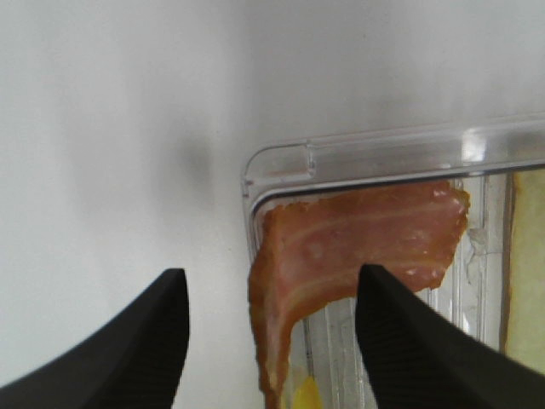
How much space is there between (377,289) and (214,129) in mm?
89

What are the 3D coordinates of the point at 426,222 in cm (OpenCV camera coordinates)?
(6.1, 1.5, 16.6)

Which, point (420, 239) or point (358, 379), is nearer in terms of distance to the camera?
point (420, 239)

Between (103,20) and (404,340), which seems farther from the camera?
(103,20)

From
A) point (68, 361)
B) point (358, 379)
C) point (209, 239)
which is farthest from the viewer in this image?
point (358, 379)

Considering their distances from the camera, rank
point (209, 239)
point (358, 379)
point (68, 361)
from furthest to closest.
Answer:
point (358, 379) > point (209, 239) > point (68, 361)

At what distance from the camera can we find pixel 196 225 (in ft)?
0.558

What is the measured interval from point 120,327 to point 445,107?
138mm

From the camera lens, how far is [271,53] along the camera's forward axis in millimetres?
155

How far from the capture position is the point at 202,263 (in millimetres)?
175

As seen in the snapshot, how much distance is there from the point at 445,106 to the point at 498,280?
0.265 feet

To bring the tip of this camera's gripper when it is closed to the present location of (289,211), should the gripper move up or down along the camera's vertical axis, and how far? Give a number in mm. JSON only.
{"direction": "up", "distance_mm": 22}

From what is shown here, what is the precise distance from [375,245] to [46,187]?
131 mm

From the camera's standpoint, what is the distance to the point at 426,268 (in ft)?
0.568

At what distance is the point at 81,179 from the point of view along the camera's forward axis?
16.3 centimetres

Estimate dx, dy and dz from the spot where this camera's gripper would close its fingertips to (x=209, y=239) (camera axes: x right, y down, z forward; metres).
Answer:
(-0.025, -0.010, 0.051)

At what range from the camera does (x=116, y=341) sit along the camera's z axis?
0.262ft

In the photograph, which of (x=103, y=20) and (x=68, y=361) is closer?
(x=68, y=361)

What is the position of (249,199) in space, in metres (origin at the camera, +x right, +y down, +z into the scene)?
(-0.008, 0.006, 0.169)

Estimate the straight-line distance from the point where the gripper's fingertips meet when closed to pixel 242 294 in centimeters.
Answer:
6.1

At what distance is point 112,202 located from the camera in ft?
0.545

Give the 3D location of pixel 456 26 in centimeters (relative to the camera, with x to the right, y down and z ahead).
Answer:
(6.8, -5.9, 15.7)

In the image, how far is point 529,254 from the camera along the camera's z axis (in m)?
0.165

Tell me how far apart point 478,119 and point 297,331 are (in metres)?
0.115

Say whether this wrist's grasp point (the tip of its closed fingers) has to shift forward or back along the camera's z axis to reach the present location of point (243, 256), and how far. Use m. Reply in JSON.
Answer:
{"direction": "forward", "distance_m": 0.054}

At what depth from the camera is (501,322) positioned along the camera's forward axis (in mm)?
187

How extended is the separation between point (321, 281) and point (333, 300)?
1.2 centimetres
